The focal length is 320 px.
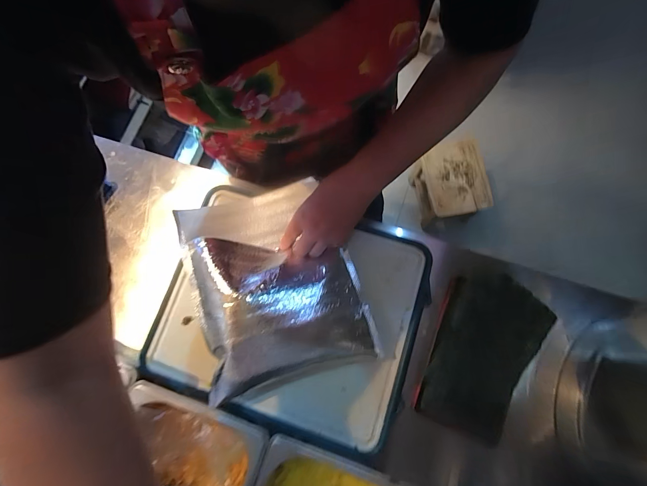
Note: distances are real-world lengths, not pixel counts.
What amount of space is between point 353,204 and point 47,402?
0.323 meters

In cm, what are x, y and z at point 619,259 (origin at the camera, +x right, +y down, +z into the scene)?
(104.2, 6.0, 112.7)

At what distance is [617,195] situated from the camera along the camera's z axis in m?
1.175

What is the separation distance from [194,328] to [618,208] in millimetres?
1454

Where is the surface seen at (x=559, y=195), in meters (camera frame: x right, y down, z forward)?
(0.998, -0.202, 1.354)

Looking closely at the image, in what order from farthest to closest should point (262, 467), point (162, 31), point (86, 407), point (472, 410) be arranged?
point (472, 410) → point (262, 467) → point (86, 407) → point (162, 31)

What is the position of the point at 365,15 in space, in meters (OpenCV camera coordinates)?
(0.029, -0.156, 0.220)

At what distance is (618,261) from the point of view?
1126 mm

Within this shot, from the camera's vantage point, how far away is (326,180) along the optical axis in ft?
1.326

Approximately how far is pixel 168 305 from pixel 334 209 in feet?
0.957

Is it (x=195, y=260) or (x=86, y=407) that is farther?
(x=195, y=260)

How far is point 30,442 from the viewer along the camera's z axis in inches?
7.82

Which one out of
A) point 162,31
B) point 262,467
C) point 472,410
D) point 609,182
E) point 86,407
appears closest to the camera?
point 162,31

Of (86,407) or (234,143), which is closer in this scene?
(86,407)

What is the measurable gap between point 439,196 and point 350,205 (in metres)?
0.823

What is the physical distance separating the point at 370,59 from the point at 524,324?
0.400m

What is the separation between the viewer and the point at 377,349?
0.433 meters

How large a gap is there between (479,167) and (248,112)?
1072 mm

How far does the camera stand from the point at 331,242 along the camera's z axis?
431 mm

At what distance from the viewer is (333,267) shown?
1.483 feet

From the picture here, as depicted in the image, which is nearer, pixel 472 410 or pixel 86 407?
pixel 86 407

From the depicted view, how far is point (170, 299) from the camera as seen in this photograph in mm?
480

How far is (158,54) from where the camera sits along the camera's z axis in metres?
0.198
